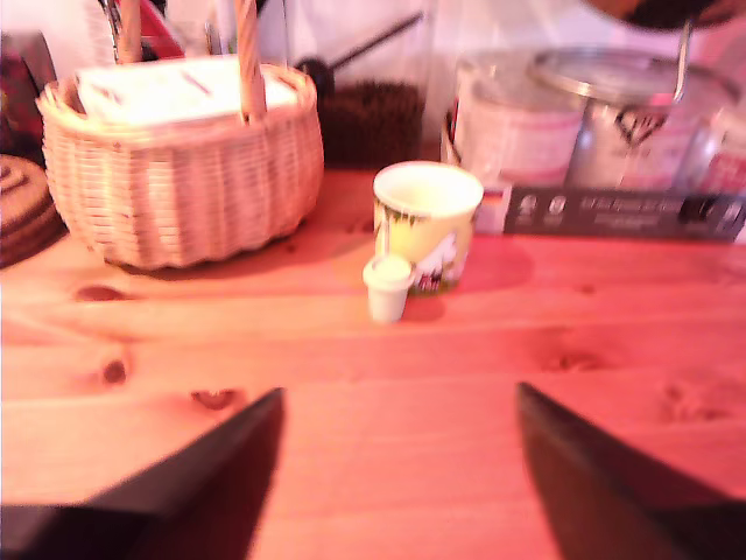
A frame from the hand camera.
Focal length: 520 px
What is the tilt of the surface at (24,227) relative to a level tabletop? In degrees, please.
about 65 degrees
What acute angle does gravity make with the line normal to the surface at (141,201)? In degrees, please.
about 88 degrees
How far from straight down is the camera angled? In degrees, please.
about 54 degrees
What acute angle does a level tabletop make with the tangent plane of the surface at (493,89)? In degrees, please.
about 5 degrees
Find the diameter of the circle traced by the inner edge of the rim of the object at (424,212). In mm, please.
about 76mm
